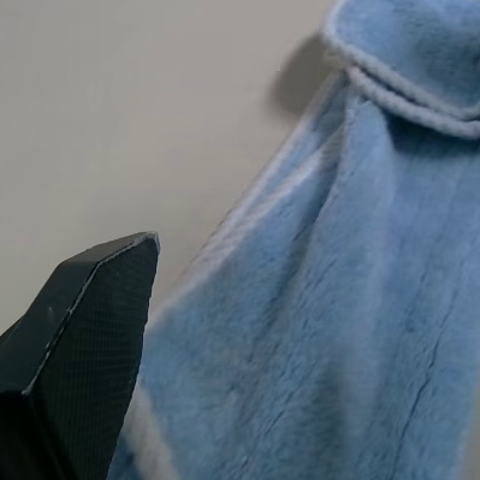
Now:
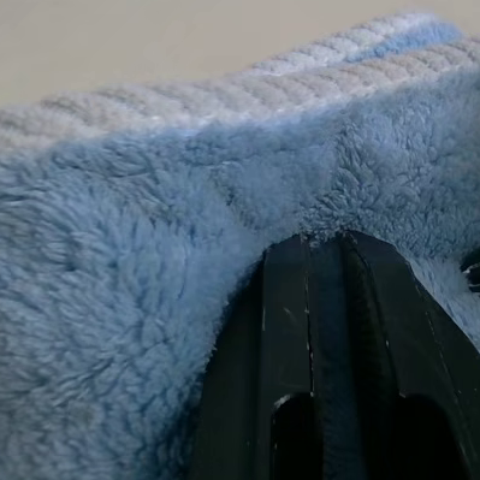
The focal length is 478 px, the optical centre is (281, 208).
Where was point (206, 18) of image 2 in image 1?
[135, 124]
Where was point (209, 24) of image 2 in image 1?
[139, 128]
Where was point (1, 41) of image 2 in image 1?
[16, 196]
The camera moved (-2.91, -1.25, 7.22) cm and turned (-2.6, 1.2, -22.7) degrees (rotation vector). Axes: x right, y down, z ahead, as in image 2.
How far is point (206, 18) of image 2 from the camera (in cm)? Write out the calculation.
Match in image 1: (135, 124)
Lens distortion: small
With the camera's turn undone = (135, 124) rotated by (2.6, -1.2, 22.7) degrees = (171, 49)
Shift in x = 171 - 206 = -35 px
Pixels from centre = 171 - 281 = -110 px
Depth = (focal length · move right - pixels from centre · move ahead) / shift = (478 · (-2.91) - (-110) · 7.22) / (-35) = (-1390.98 - (-794.2)) / (-35) = -596.78 / (-35) = 17.1 cm
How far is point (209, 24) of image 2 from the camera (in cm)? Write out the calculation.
Match in image 1: (139, 128)
Lens distortion: small
With the camera's turn undone = (139, 128) rotated by (2.6, -1.2, 22.7) degrees = (174, 54)
Shift in x = 174 - 209 = -35 px
Pixels from centre = 174 - 281 = -107 px
Depth = (focal length · move right - pixels from centre · move ahead) / shift = (478 · (-2.91) - (-107) · 7.22) / (-35) = (-1390.98 - (-772.54)) / (-35) = -618.44 / (-35) = 17.7 cm
